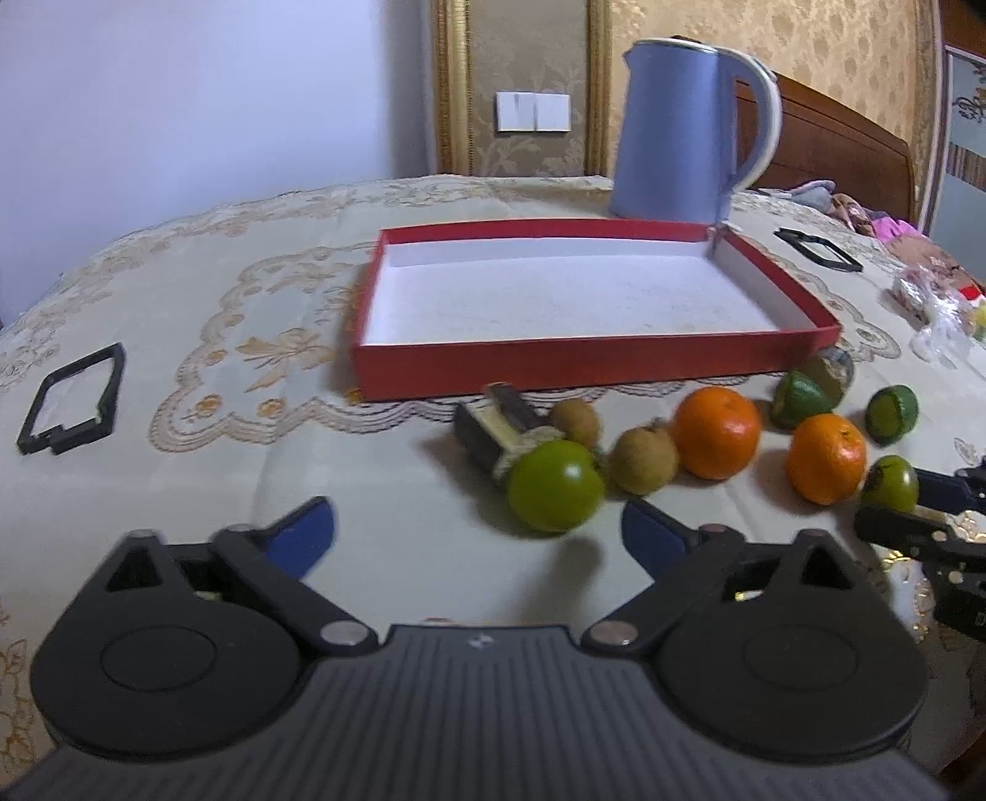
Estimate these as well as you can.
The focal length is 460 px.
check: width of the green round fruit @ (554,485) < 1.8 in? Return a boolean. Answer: true
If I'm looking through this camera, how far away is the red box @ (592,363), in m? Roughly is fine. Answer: about 0.23 m
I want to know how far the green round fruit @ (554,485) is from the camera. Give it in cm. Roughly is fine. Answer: about 16 cm
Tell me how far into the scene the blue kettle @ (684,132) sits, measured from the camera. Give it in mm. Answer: about 406 mm
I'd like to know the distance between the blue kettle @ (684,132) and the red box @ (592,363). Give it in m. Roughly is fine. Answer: about 0.36 m
